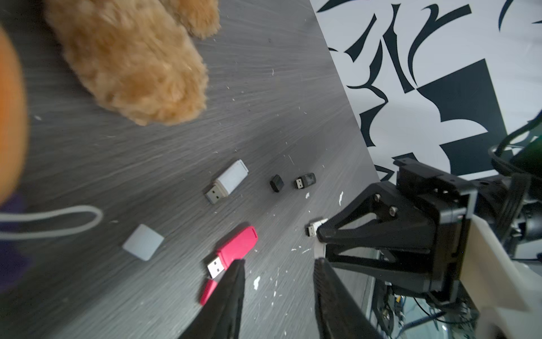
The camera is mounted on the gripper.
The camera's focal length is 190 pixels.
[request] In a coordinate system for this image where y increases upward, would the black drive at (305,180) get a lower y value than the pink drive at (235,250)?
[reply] no
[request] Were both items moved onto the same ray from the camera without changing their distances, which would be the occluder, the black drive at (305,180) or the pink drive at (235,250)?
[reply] the pink drive
